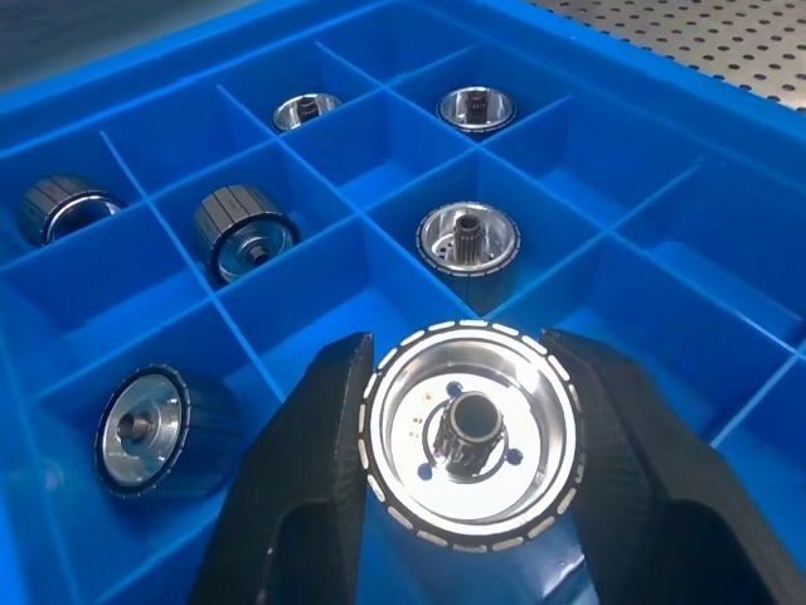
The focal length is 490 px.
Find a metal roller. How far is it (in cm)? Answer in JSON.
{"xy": [169, 427], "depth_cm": 13.1}
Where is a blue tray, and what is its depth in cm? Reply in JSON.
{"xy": [673, 274], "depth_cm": 13.5}
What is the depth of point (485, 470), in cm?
8.4
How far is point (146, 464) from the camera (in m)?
0.129
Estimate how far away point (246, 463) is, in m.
0.070
